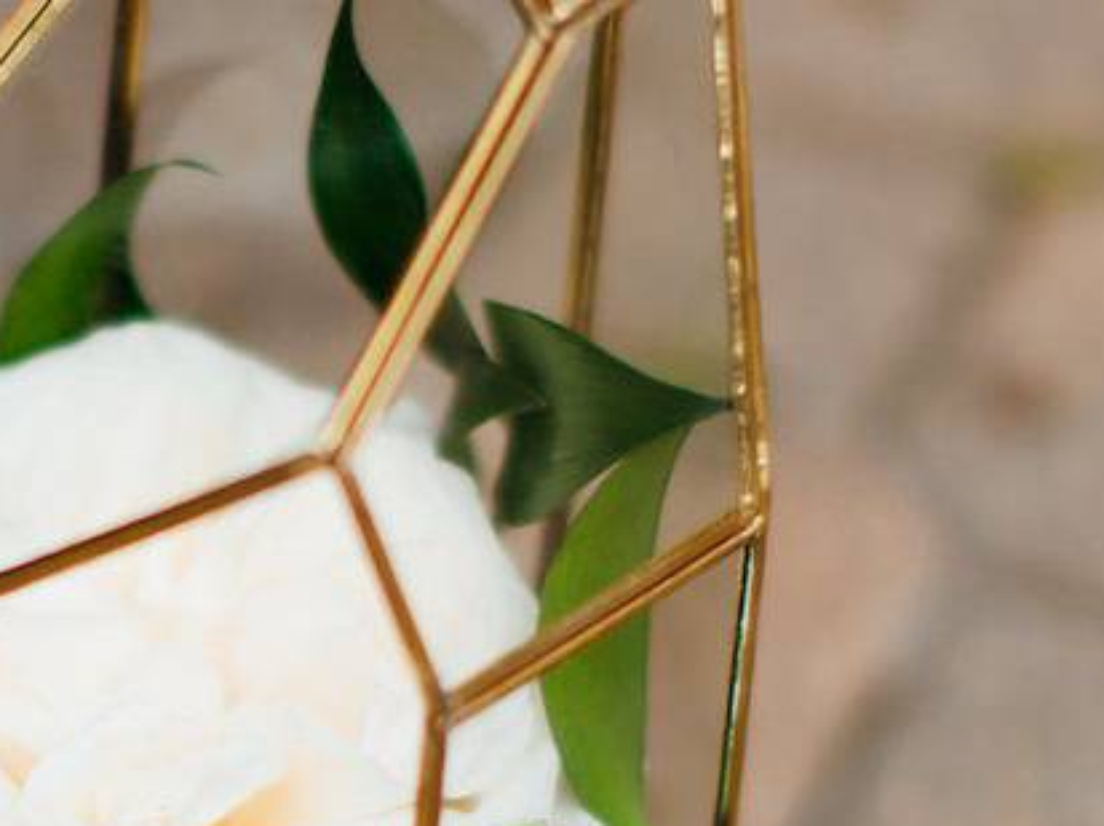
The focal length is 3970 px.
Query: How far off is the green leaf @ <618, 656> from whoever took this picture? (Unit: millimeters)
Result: 533 millimeters from the camera.
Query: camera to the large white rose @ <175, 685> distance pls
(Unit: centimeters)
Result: The camera is 51.6 centimeters from the large white rose @ <175, 685>.
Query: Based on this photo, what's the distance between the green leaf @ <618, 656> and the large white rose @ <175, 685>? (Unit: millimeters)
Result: It comes to 62 millimeters.
